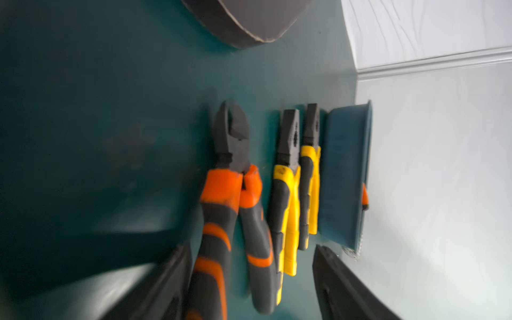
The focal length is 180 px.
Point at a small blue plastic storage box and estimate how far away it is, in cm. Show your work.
Position in the image: (343, 171)
Edges: (340, 244), (348, 106)
Span in the image = √((348 - 340)² + (244 - 106)²) = 138 px
Physical span ≈ 21.3 cm
Depth = focal length × physical span / span in the image = 180 × 21.3 / 138 = 27.8 cm
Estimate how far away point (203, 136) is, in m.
0.100
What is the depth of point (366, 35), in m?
0.471
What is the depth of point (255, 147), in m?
0.145
